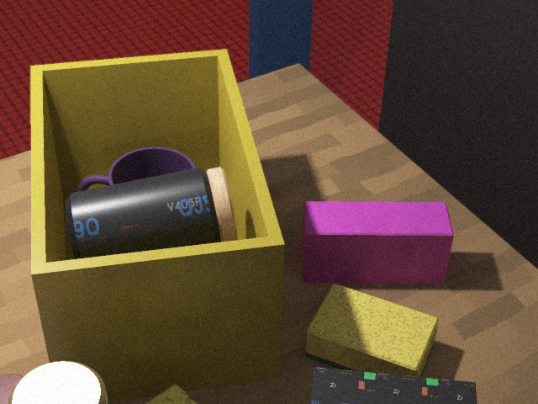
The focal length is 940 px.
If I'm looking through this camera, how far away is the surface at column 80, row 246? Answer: approximately 31.2 inches
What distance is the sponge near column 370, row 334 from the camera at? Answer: approximately 33.8 inches
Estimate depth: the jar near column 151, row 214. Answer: approximately 31.4 inches
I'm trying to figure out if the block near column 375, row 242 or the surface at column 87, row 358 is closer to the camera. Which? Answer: the surface at column 87, row 358
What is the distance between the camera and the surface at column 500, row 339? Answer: approximately 35.7 inches
